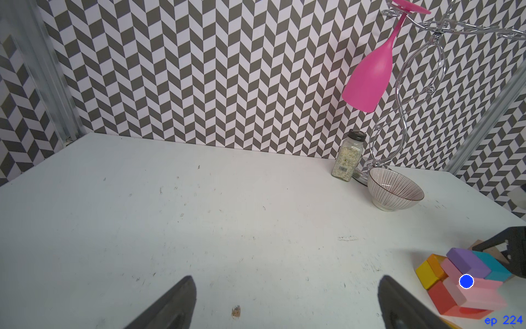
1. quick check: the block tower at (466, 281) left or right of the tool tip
right
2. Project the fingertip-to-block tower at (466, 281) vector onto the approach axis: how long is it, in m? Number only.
0.090
